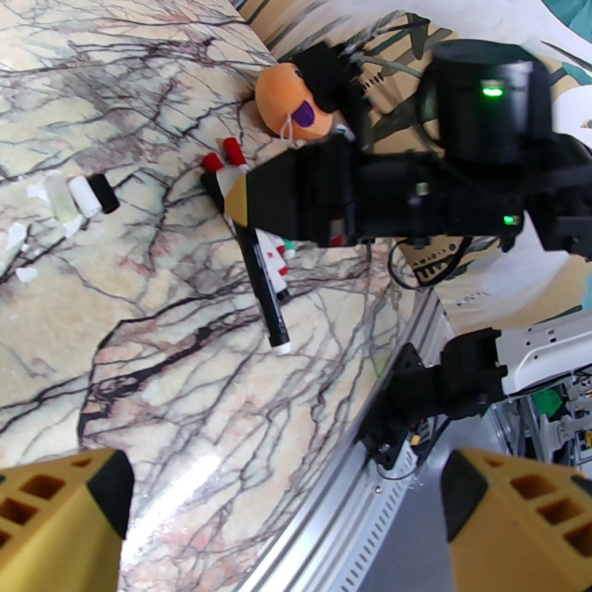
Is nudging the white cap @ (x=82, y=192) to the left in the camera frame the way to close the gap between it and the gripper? no
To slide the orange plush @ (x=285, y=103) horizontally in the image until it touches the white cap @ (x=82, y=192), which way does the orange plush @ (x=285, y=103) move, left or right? left
